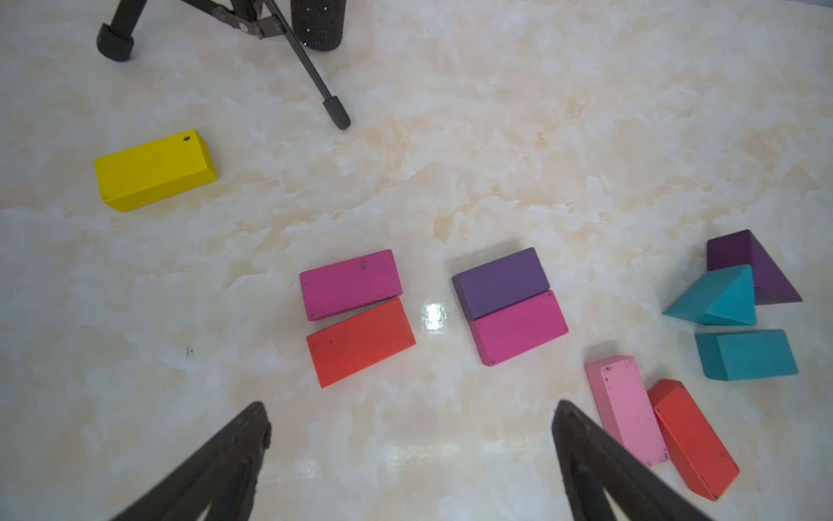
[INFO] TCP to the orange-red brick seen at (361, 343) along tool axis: 7.2cm
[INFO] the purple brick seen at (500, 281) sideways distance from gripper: right: 5.9cm
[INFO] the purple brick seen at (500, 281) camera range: 19.5cm
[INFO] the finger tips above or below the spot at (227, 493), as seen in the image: above
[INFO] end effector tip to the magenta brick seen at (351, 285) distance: 10.1cm
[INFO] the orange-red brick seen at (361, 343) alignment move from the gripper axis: left: 3.1cm; down: 3.6cm
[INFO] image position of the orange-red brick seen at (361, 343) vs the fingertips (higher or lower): higher
